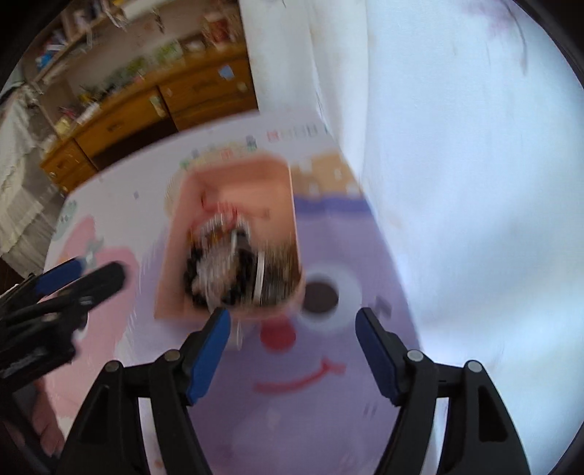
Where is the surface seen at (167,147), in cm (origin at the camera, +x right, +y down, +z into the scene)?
(-24.6, -20.5, 35.5)

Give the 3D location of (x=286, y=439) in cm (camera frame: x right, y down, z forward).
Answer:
(-0.6, 17.1, 15.1)

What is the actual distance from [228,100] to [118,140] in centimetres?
51.0

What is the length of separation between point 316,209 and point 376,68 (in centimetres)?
17.0

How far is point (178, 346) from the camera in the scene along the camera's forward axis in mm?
195

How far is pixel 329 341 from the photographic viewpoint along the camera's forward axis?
7.51 inches

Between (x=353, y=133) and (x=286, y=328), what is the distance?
240 mm

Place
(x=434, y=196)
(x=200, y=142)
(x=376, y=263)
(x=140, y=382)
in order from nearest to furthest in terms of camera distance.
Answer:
1. (x=140, y=382)
2. (x=434, y=196)
3. (x=376, y=263)
4. (x=200, y=142)

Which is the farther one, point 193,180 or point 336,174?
point 336,174

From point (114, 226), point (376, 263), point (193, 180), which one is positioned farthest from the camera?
point (114, 226)

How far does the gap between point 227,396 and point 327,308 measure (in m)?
0.13

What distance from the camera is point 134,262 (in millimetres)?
245

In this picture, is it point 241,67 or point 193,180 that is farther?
point 241,67

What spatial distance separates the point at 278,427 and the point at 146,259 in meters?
0.25

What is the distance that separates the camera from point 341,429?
0.498 feet

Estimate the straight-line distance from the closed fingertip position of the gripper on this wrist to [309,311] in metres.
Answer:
0.08

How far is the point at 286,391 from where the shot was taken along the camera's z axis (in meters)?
0.17

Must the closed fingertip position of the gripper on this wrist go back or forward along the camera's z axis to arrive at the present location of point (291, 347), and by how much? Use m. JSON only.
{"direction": "forward", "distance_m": 0.062}

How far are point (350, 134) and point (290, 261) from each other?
7.24 inches

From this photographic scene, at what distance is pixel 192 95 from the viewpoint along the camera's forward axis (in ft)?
1.97

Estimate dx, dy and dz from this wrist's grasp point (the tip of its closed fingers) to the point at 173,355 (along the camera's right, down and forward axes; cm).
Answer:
(-4.7, 0.3, -6.0)

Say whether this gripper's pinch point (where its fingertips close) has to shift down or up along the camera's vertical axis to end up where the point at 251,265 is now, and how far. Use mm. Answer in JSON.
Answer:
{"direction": "up", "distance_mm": 24}

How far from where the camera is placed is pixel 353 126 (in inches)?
9.37

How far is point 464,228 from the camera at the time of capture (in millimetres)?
101

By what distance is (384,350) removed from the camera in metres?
0.07

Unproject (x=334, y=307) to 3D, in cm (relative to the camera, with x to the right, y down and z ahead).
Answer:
(4.0, 5.3, 20.5)

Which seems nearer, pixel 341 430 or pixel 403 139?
pixel 403 139
